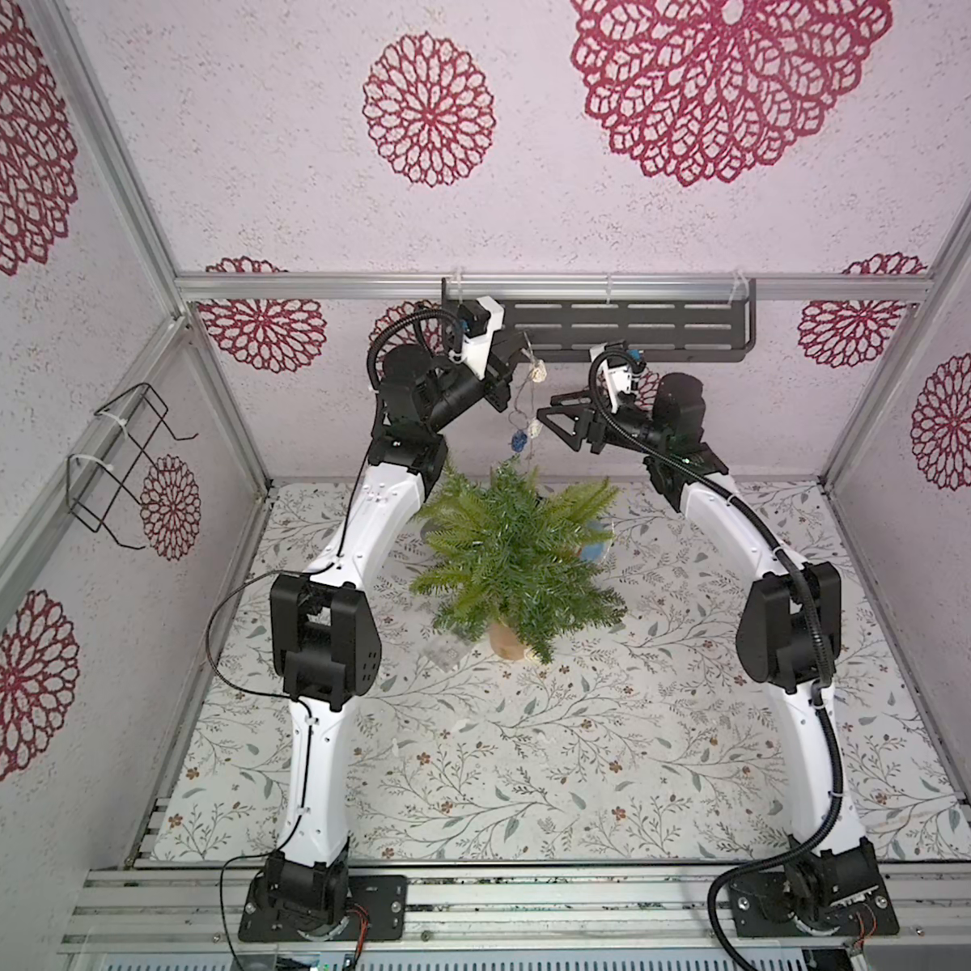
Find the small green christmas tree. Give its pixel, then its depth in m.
(511, 565), 0.751 m
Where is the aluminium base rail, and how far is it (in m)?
(120, 905), 0.768 m
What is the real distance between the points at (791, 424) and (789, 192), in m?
0.457
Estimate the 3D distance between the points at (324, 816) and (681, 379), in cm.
66.3
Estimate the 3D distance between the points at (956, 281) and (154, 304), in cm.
123.5
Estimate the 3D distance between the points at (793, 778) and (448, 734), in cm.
47.2
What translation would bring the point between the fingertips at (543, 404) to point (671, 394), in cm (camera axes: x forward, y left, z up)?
-12.0, -15.7, -1.4
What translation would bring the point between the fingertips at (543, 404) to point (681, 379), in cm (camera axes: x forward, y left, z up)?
-10.5, -17.4, 0.8
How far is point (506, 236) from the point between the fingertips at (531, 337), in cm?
21.3
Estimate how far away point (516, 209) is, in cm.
87.0
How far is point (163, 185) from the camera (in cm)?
84.4
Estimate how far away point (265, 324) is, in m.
1.012
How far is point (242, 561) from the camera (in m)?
1.167
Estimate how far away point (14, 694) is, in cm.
67.1
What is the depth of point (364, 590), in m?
0.592
